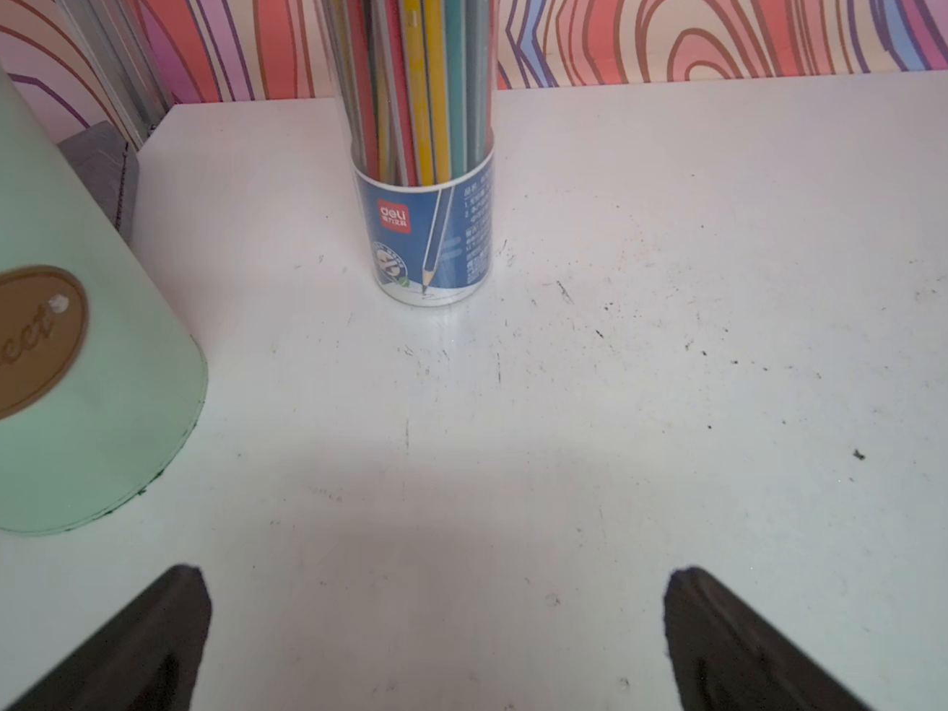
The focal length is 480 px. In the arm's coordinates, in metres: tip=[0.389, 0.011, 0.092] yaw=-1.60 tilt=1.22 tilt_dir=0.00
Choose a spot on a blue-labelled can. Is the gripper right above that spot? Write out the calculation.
Blue-labelled can: at (428, 224)
Spot straight below the gripper: (451, 675)
Error right in the image ≈ -0.003 m
Error up in the image ≈ 0.142 m
Image right, in the arm's axes = (cos(yaw), sin(yaw)) = (cos(-1.60), sin(-1.60)) = (-0.029, -1.000)
Image up, in the arm's axes = (-sin(yaw), cos(yaw)) = (1.000, -0.029)
Move = error right · image right + error up · image up = -0.003 · (-0.029, -1.000) + 0.142 · (1.000, -0.029) = (0.142, -0.001) m
Goal = tip + move = (0.389, 0.011) + (0.142, -0.001) = (0.531, 0.010) m
Length of the move = √(0.142² + (-0.001)²) = 0.142 m
Lined up (within 0.02 m)? 0.142 ≥ 0.02, so no
